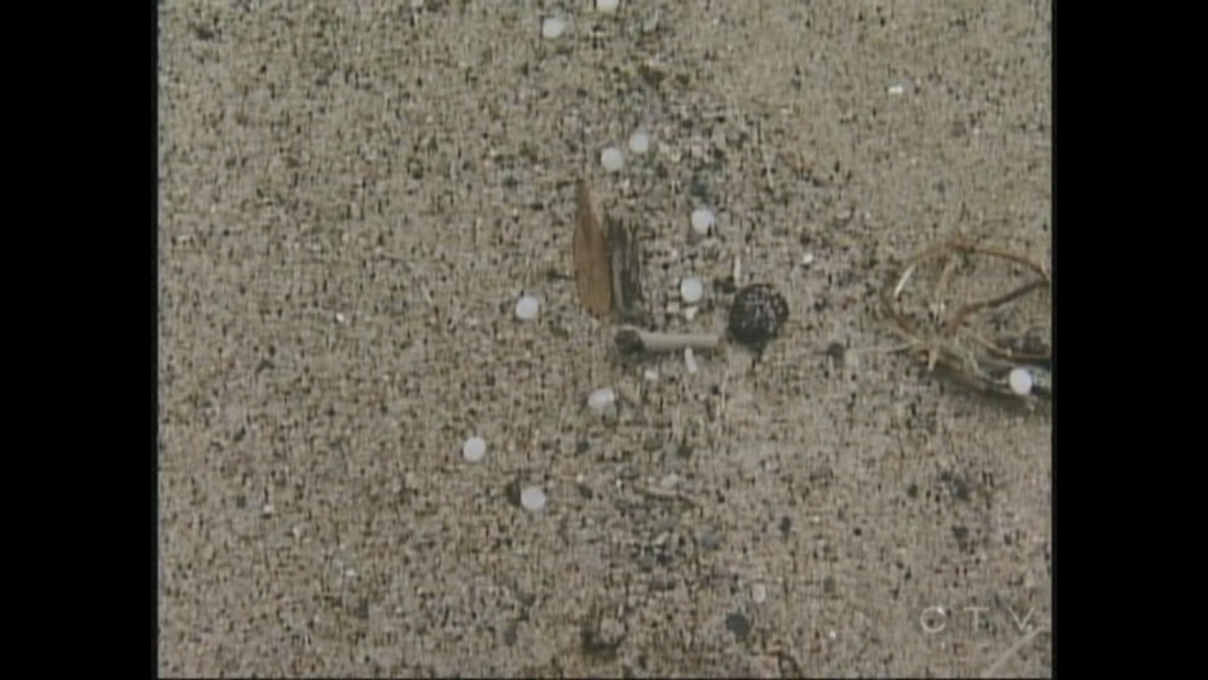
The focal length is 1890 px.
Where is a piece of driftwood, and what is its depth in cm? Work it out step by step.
Pixel: (606, 262)
Endpoints: (585, 182), (621, 319)
Span in the image = √((621 - 585)² + (319 - 182)²) = 142 px
Actual span ≈ 2.3 cm
Distance from the camera = focal length × actual span / span in the image = 1890 × 2.3 / 142 = 30.6 cm
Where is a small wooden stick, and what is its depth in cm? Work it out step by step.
Pixel: (665, 340)
Endpoints: (616, 339), (721, 343)
Span in the image = √((721 - 616)² + (343 - 339)²) = 105 px
Actual span ≈ 1.7 cm
Distance from the camera = focal length × actual span / span in the image = 1890 × 1.7 / 105 = 30.6 cm
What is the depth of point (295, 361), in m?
0.308
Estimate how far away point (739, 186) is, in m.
0.308
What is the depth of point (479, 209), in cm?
30.8
